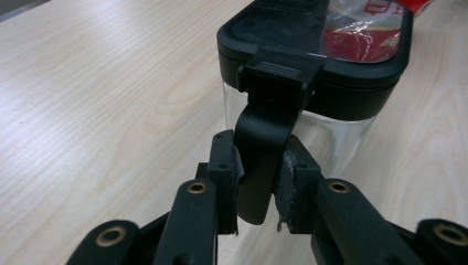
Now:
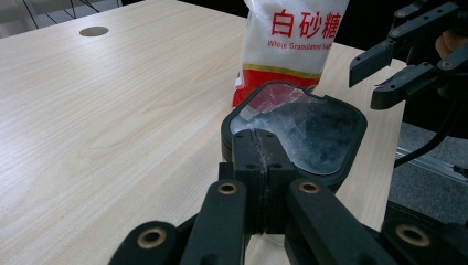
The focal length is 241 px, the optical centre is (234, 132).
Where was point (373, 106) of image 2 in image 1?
out of view
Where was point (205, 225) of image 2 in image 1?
on the gripper
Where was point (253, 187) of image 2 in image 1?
on the gripper
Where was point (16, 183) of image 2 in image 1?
[102, 146]
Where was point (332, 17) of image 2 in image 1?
out of view
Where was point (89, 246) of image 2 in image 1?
hidden
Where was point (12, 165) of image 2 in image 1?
[92, 127]
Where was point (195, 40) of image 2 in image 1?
out of view
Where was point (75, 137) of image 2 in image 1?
[147, 93]
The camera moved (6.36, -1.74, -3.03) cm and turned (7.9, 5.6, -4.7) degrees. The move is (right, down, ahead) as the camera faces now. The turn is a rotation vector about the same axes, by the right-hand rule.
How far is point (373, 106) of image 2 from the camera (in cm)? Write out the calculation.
Same point in image 1: out of view, so can't triangulate
Estimated depth: about 24.3 cm
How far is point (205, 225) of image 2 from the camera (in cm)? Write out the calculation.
Same point in image 1: it moves with the camera, so can't triangulate
Estimated depth: about 5.7 cm
